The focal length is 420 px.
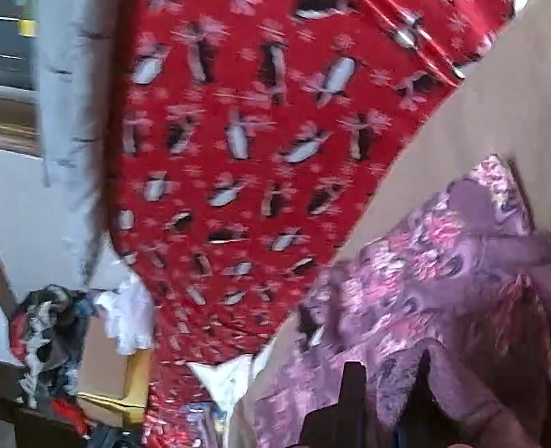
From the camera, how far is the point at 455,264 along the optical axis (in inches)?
7.56

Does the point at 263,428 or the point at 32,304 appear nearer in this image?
the point at 263,428

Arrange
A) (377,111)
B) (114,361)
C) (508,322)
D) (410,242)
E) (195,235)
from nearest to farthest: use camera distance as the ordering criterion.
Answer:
(508,322)
(410,242)
(377,111)
(195,235)
(114,361)

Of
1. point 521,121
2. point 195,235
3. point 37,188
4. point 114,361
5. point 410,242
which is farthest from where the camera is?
point 114,361

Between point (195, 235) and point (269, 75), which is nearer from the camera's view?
point (269, 75)

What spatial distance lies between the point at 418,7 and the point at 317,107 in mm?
126

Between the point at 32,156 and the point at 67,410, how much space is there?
714 mm

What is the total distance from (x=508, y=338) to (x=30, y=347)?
1.23 meters

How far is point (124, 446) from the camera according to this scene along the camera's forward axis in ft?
3.42

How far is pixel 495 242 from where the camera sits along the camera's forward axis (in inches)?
6.76

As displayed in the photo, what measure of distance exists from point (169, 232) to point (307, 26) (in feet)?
1.01

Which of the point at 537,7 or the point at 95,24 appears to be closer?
the point at 537,7

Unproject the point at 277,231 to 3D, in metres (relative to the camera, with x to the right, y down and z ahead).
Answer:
(0.002, 0.009, 0.495)

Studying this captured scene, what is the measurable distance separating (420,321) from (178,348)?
683mm

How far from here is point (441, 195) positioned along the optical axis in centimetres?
21.1

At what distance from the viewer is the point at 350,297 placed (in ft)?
1.02

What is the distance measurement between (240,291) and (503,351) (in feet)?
1.59

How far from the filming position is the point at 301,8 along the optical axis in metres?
0.29

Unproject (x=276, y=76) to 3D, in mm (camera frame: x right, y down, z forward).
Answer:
(-4, -125, 340)

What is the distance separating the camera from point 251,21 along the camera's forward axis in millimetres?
304

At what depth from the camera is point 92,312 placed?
1126mm

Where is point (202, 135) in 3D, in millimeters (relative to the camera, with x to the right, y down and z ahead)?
(-73, -86, 395)

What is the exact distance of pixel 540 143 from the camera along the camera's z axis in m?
0.17
